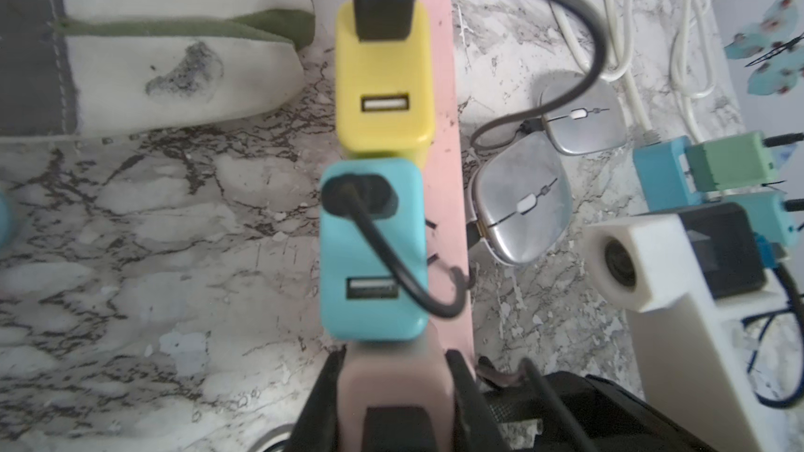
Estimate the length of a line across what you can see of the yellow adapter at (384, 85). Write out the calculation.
Actual size ≈ 2.5 cm
Endpoints: (335, 87), (433, 85)
Size in pixels = √((433 - 335)² + (87 - 85)²) = 98 px
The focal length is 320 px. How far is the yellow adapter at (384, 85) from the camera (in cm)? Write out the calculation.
Depth = focal length × actual size / size in pixels = 320 × 2.5 / 98 = 8.2 cm
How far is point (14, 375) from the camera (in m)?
0.096
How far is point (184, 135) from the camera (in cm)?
12.9
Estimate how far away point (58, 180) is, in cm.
10.8
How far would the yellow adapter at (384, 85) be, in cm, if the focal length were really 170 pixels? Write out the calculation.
Depth = focal length × actual size / size in pixels = 170 × 2.5 / 98 = 4.3 cm
